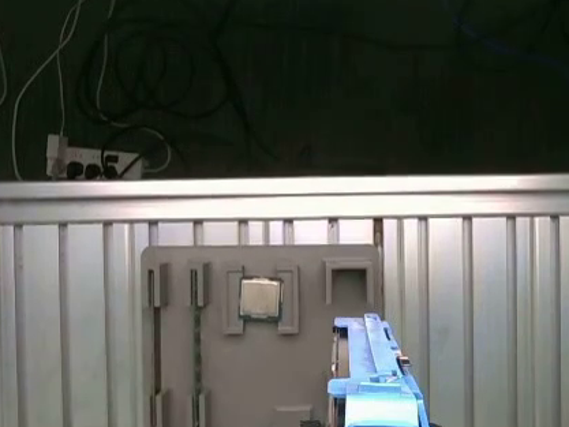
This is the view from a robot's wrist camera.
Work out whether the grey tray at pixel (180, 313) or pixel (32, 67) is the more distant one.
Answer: pixel (32, 67)
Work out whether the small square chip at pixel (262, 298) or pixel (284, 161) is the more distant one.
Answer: pixel (284, 161)
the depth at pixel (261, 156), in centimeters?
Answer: 133.4
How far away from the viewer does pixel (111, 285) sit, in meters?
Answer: 0.497
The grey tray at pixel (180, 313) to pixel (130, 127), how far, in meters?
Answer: 0.977
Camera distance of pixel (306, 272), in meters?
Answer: 0.469
